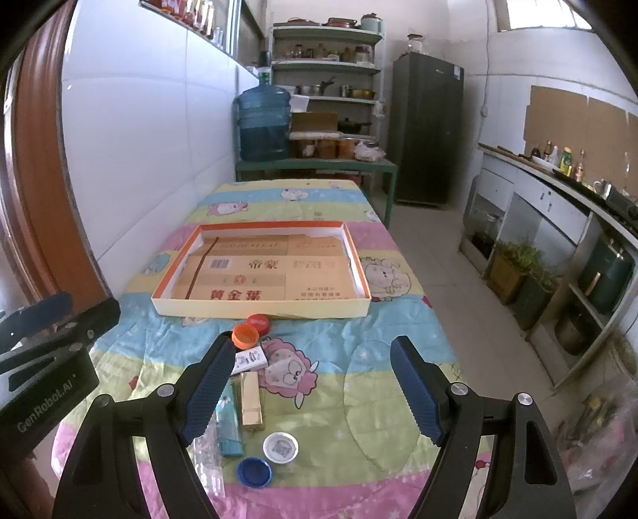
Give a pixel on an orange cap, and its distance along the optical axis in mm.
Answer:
(245, 334), 267 mm

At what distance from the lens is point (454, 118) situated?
1656mm

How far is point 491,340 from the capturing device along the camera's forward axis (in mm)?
887

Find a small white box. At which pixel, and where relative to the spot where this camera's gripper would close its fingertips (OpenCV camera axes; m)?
(251, 358), offset (-0.069, 0.056, 0.124)

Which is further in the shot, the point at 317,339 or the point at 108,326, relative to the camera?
the point at 317,339

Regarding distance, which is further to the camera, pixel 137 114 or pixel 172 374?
pixel 137 114

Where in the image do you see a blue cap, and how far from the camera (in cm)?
[254, 471], 15.9 cm

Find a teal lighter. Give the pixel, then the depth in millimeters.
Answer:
(229, 423), 190 millimeters

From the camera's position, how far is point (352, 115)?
2049 mm

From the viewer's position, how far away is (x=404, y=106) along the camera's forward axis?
5.412ft

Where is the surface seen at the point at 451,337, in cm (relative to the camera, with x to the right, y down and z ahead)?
(59.9, 27.7, 92.8)

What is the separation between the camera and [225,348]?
0.103 m

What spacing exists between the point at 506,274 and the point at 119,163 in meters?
1.569

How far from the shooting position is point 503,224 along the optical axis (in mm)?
1041

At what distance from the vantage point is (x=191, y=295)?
1.114 ft

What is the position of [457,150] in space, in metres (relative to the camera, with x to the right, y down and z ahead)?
(1.416, -1.208, 1.890)

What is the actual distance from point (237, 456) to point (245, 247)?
354 mm

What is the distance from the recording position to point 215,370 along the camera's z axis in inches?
3.53

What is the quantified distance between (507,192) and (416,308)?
120.5 cm

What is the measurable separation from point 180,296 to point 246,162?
96.9 centimetres

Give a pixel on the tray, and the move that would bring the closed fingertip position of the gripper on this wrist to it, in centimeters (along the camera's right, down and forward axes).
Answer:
(261,310), offset (-6.6, 0.9, 17.3)

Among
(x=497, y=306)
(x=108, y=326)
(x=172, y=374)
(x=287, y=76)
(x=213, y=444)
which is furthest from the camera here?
(x=287, y=76)

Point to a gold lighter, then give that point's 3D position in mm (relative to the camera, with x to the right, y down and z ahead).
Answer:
(251, 403), at (-58, 122, 203)
